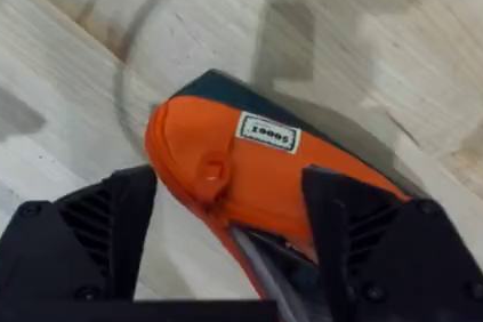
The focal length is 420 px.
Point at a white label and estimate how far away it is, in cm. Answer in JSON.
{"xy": [258, 129], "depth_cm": 24.4}
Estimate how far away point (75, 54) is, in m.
0.279
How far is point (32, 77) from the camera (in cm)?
28.7
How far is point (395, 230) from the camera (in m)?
0.131
